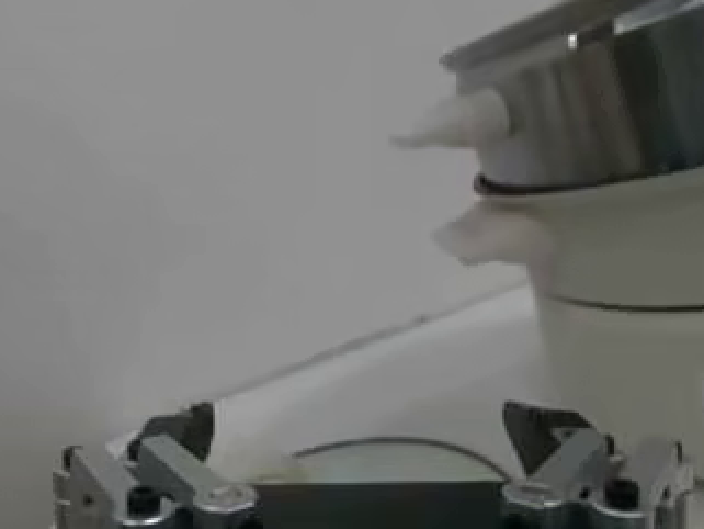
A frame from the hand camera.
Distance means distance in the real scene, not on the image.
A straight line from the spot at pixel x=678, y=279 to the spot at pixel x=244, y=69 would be 452 millimeters long.
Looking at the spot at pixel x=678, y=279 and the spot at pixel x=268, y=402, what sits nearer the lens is the spot at pixel x=678, y=279.
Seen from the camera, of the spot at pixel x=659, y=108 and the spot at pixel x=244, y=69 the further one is the spot at pixel x=244, y=69.
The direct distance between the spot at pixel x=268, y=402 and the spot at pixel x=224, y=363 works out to 81 millimeters.
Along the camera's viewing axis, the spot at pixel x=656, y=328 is 300 millimeters out.
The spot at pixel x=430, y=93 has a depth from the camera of 663 millimeters.
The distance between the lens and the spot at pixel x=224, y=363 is 689 millimeters.
